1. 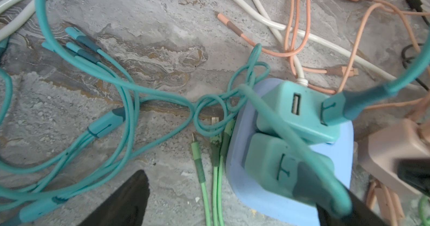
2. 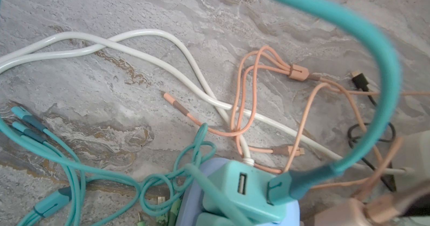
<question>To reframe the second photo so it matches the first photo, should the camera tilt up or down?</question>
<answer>down</answer>
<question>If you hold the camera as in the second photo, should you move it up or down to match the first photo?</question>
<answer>down</answer>
